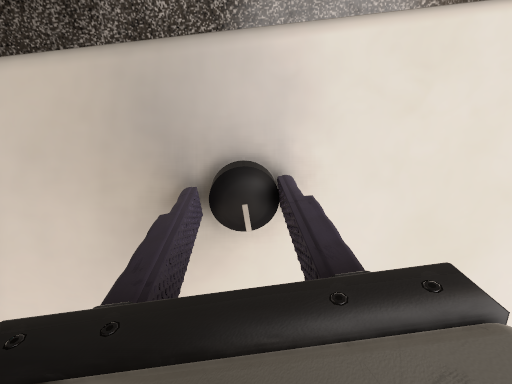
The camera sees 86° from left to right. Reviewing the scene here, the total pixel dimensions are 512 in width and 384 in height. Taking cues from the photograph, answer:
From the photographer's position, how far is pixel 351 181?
22.1cm

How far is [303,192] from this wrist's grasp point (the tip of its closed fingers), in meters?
0.053

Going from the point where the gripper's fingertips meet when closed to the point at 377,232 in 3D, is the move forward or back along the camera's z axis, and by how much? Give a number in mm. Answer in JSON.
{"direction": "forward", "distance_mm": 32}

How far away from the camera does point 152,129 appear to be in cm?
19.7

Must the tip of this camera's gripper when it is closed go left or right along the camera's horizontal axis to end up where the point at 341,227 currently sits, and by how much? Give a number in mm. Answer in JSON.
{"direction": "right", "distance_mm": 86}

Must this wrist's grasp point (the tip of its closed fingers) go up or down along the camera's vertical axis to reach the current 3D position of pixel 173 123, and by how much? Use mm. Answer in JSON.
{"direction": "up", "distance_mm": 52}

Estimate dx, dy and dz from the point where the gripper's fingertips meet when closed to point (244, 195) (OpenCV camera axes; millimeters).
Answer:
(5, 0, -15)

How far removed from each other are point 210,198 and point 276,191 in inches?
1.90

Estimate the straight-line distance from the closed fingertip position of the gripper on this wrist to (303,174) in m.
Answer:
0.054

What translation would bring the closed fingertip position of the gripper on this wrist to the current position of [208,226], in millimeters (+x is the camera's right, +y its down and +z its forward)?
(-27, 26, 19)

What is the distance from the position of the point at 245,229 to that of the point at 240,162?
0.166 ft

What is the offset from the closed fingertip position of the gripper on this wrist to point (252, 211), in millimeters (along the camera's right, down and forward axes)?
(10, 11, -11)

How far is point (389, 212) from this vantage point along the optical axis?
0.234 m

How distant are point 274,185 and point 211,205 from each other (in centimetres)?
4.8

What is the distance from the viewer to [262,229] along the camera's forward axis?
231 millimetres

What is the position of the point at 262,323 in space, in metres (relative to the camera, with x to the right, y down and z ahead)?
(0.002, 0.031, 0.065)

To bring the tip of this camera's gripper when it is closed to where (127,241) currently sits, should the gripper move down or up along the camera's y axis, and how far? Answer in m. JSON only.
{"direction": "down", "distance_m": 0.038}

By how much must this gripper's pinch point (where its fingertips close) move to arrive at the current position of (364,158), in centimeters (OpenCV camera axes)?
(9.8, -2.9, 0.7)

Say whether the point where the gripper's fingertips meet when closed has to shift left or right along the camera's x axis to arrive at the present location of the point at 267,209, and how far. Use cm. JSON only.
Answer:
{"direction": "right", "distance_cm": 2.1}

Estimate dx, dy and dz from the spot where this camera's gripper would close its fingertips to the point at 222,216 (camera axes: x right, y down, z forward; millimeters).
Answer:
(-12, 15, -9)
